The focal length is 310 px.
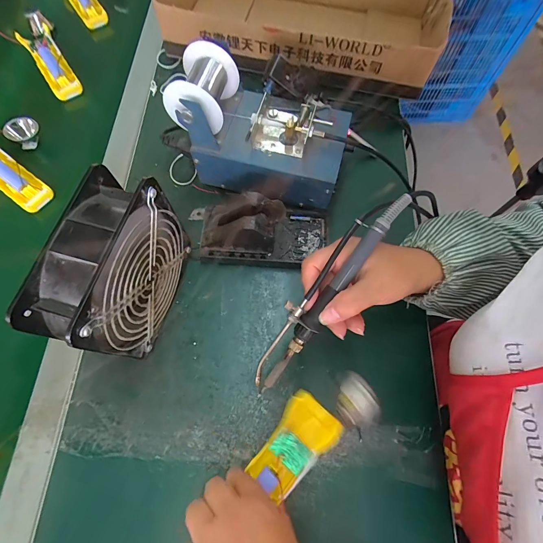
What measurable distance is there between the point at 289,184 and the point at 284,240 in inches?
2.71

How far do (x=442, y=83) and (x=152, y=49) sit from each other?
1204 mm

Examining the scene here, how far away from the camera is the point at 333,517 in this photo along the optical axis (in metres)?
0.296

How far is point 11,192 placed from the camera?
41.5cm

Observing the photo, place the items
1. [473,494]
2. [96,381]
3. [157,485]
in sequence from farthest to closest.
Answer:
[96,381] → [157,485] → [473,494]

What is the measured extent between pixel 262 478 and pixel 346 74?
1.758 feet

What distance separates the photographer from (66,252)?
232 millimetres

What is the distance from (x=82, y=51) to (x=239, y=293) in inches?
38.23

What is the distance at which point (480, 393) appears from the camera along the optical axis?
23.6cm

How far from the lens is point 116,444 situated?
12.53 inches

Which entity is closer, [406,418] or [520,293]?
[520,293]

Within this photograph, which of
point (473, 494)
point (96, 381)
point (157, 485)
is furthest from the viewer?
point (96, 381)

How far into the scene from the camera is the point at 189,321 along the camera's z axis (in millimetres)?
366

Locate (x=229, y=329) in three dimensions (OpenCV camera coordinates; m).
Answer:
(-0.049, 0.068, 0.363)

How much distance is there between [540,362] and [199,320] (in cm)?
31.1

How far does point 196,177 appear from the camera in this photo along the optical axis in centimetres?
42.5

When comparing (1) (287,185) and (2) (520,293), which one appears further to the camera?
(1) (287,185)

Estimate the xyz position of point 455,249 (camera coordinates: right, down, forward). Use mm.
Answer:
(168, -20, 282)

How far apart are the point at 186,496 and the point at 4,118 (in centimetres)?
108.1

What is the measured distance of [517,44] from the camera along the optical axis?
3.513 feet

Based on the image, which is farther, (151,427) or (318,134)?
(318,134)

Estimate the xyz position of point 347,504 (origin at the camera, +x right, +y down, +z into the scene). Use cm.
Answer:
(7.4, 22.6, 30.1)

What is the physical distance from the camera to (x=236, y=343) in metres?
0.358
